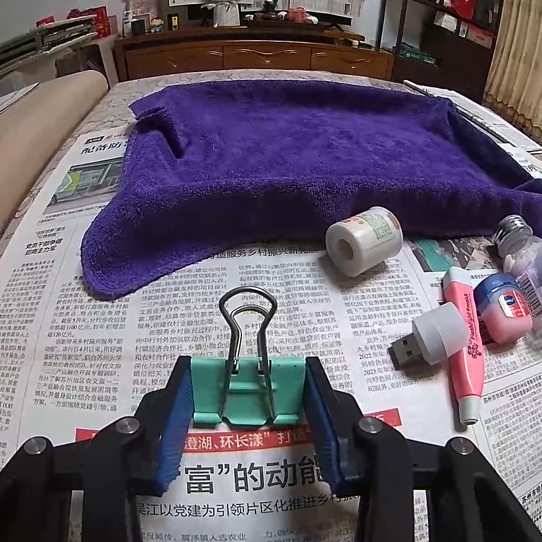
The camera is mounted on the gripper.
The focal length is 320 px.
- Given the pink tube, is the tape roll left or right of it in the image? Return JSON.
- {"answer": "left"}
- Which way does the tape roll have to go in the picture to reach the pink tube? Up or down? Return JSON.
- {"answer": "down"}
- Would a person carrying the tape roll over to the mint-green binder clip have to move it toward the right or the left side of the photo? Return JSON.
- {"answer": "left"}
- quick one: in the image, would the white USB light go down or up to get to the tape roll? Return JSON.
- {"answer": "up"}
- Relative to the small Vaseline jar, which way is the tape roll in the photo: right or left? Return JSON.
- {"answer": "left"}
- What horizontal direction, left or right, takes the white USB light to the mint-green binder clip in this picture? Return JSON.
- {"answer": "left"}
